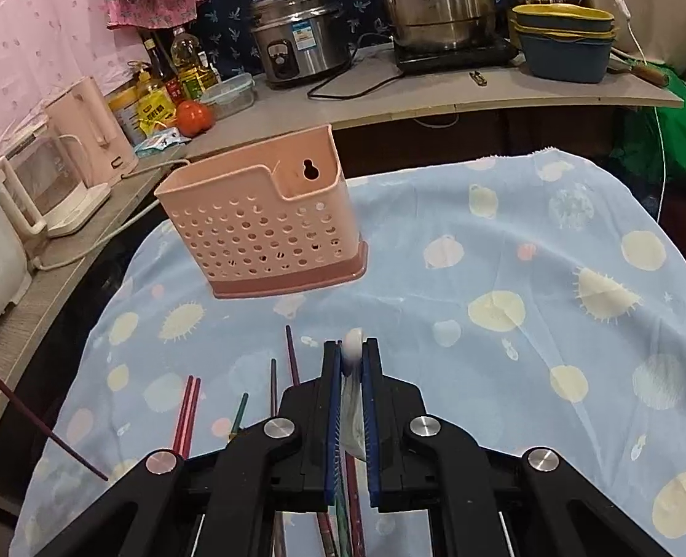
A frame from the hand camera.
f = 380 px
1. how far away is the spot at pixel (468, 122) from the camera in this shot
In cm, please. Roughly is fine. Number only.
73
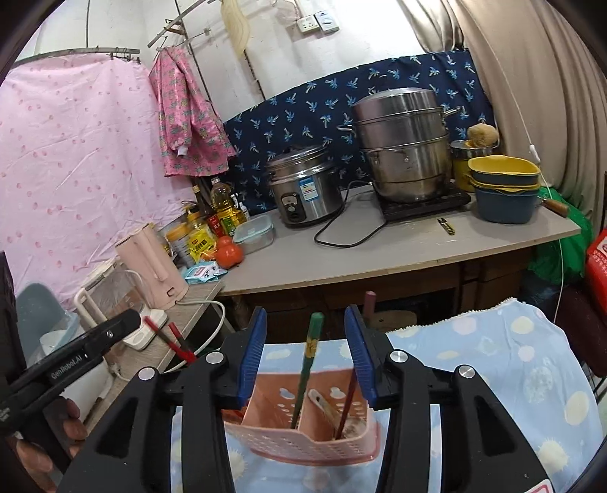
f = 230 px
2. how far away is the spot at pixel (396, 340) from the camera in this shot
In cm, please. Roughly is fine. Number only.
36
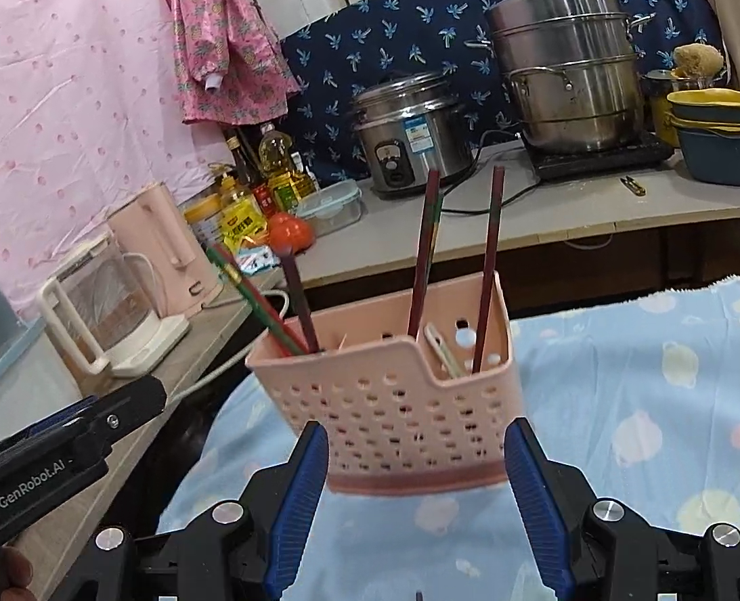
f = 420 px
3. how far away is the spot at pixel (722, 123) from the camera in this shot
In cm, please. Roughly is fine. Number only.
43
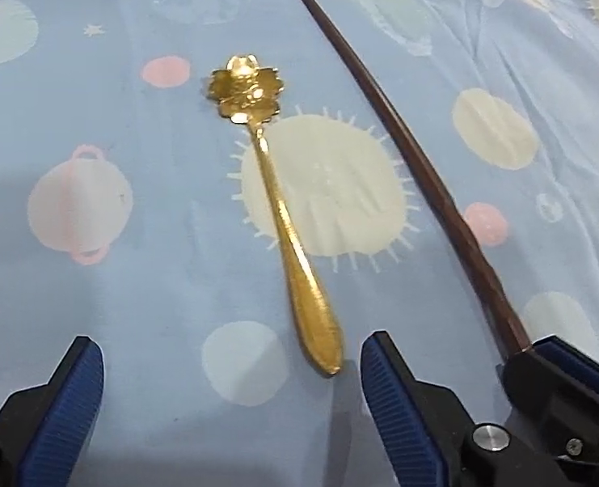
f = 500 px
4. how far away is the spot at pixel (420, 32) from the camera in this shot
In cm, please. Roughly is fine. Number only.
24
